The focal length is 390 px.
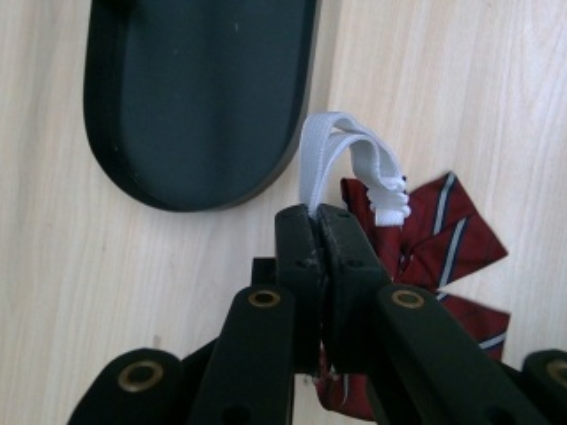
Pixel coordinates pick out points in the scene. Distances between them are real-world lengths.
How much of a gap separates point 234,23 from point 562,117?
218mm

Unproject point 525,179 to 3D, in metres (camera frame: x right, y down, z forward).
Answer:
(0.147, -0.020, 0.235)

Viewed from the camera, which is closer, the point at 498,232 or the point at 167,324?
the point at 498,232

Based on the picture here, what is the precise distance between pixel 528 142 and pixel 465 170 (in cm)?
4.0

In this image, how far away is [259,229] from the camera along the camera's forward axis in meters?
0.27

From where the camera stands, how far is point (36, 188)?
0.30m

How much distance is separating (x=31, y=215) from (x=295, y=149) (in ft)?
0.73

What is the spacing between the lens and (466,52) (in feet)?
0.79

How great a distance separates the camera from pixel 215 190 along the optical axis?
27.2 cm

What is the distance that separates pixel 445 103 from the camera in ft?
0.80

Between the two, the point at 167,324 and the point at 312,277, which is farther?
the point at 167,324

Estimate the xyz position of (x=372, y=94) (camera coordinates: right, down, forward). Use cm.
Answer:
(5.8, -7.7, 25.3)

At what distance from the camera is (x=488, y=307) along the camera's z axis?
0.783 ft

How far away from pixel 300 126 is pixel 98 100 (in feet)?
0.48

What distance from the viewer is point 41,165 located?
0.30m

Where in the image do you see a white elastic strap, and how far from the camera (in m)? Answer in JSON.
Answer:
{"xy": [314, 154], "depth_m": 0.117}

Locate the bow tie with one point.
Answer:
(442, 239)

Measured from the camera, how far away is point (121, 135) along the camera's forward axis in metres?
0.29

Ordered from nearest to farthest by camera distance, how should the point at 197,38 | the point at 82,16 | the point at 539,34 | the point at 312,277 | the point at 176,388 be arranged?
the point at 176,388, the point at 312,277, the point at 539,34, the point at 197,38, the point at 82,16
